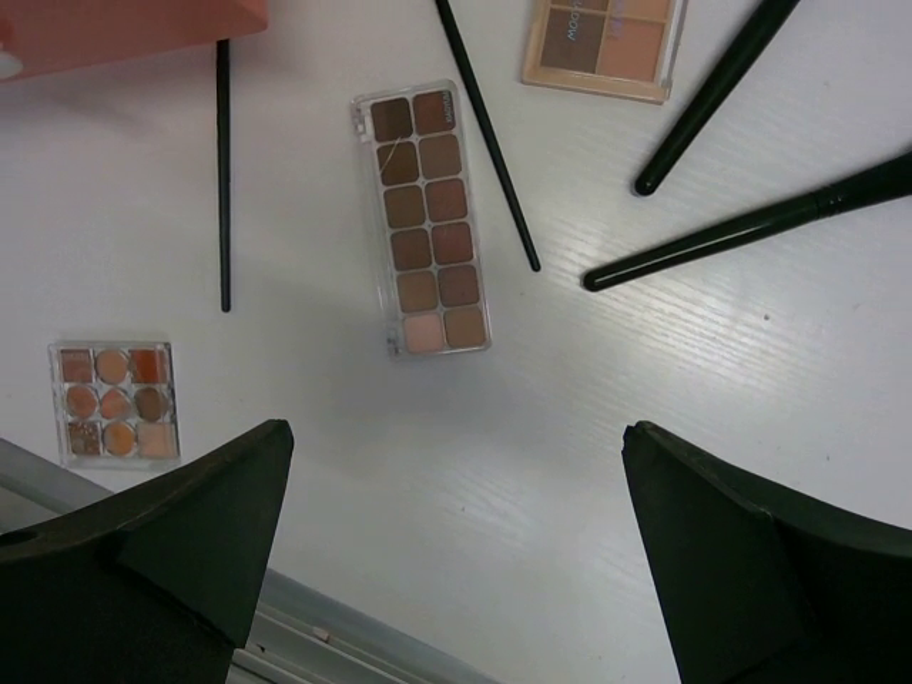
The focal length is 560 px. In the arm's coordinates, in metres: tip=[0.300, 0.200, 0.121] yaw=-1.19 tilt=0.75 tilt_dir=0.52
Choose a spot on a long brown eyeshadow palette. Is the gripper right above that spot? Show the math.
Long brown eyeshadow palette: at (422, 221)
Spot straight below the gripper: (491, 359)
Offset right in the image ≈ -0.034 m
Offset up in the image ≈ 0.069 m
Image right, in the arm's axes = (cos(yaw), sin(yaw)) = (cos(-1.19), sin(-1.19)) = (0.372, -0.928)
Image up, in the arm's axes = (-sin(yaw), cos(yaw)) = (0.928, 0.372)
Move = offset right × image right + offset up × image up = -0.034 × (0.372, -0.928) + 0.069 × (0.928, 0.372) = (0.051, 0.057) m
New position = tip + move = (0.300, 0.200) + (0.051, 0.057) = (0.351, 0.257) m
Distance to move = √(0.051² + 0.057²) = 0.076 m
Lined up (within 0.02 m)? 0.076 ≥ 0.02, so no
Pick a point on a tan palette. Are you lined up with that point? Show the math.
Tan palette: at (606, 43)
Spot straight below the gripper: (491, 359)
Offset right in the image ≈ 0.053 m
Offset up in the image ≈ 0.148 m
Image right, in the arm's axes = (cos(yaw), sin(yaw)) = (cos(-1.19), sin(-1.19)) = (0.372, -0.928)
Image up, in the arm's axes = (-sin(yaw), cos(yaw)) = (0.928, 0.372)
Move = offset right × image right + offset up × image up = 0.053 × (0.372, -0.928) + 0.148 × (0.928, 0.372) = (0.157, 0.006) m
New position = tip + move = (0.300, 0.200) + (0.157, 0.006) = (0.457, 0.206) m
Distance to move = √(0.157² + 0.006²) = 0.157 m
Lined up (within 0.02 m)? 0.157 ≥ 0.02, so no
